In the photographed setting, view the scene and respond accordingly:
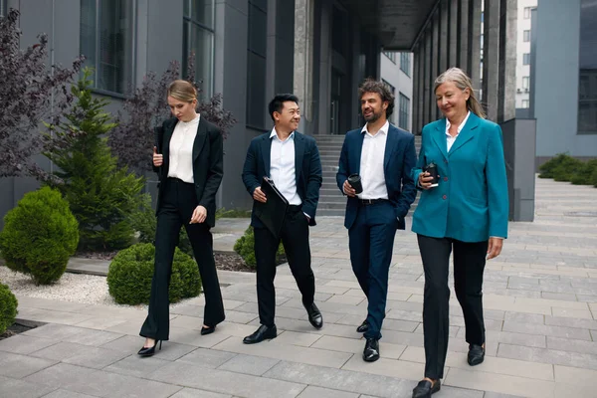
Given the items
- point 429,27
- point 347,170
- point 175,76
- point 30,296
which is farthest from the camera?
point 429,27

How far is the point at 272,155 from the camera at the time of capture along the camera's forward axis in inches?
202

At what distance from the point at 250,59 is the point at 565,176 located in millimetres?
22832

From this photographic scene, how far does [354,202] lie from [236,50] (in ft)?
46.7

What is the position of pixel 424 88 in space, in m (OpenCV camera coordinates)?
(8.63, -7.61, 43.72)

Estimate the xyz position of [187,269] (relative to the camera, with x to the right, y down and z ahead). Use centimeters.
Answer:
(-114, 72, 653)

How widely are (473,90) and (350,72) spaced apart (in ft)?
110

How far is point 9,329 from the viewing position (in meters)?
5.37

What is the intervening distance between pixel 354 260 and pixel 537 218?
1318 centimetres

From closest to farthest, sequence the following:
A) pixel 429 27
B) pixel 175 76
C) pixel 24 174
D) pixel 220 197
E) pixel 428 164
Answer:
pixel 428 164 < pixel 24 174 < pixel 175 76 < pixel 220 197 < pixel 429 27

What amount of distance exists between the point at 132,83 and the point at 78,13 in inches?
89.5

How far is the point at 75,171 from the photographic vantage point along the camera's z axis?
9344 mm

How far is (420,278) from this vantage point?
26.5 ft

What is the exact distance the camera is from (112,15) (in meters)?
13.2

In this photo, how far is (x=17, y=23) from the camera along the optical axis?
10.1 metres

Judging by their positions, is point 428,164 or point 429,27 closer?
point 428,164

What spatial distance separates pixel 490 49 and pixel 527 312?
1409cm

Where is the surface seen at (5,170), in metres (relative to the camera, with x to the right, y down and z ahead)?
(-3.49, -0.34, 7.60)

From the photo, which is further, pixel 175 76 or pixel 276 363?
pixel 175 76

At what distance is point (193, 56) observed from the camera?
12.4 meters

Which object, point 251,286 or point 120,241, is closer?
point 251,286

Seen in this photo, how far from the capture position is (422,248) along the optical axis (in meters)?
4.11

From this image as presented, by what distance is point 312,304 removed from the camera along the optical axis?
5473 mm
